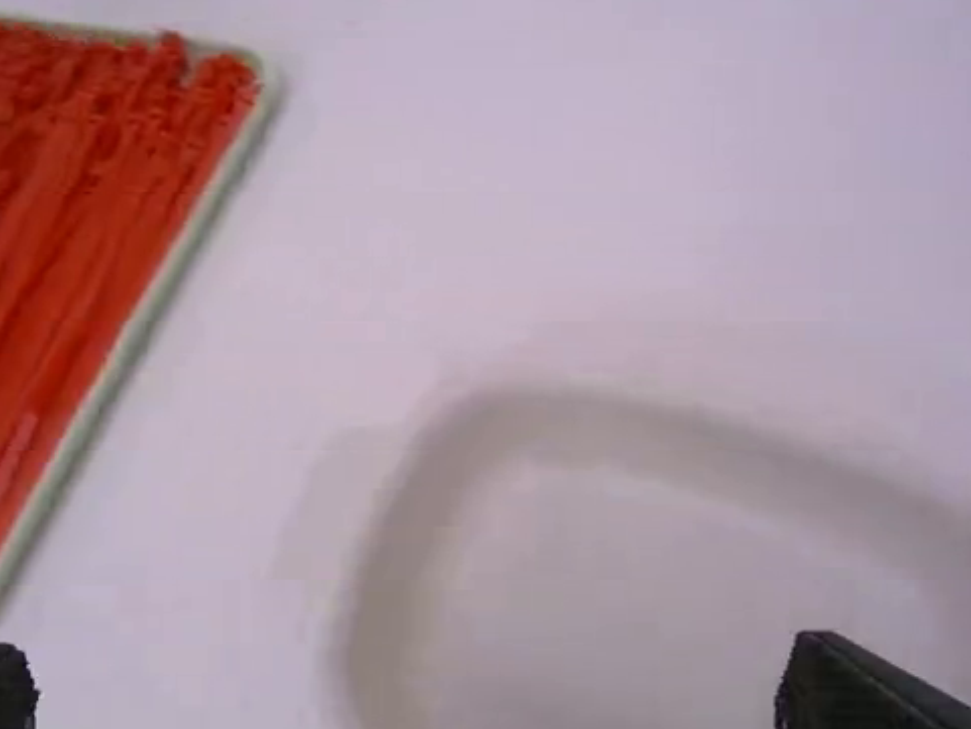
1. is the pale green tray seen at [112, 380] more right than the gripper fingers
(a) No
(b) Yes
a
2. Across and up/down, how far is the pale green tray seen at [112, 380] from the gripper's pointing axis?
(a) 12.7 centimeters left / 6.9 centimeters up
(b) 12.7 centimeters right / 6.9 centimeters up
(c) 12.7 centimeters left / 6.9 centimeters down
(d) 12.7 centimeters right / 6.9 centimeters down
c
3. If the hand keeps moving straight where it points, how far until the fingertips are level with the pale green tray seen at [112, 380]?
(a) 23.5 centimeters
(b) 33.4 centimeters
a
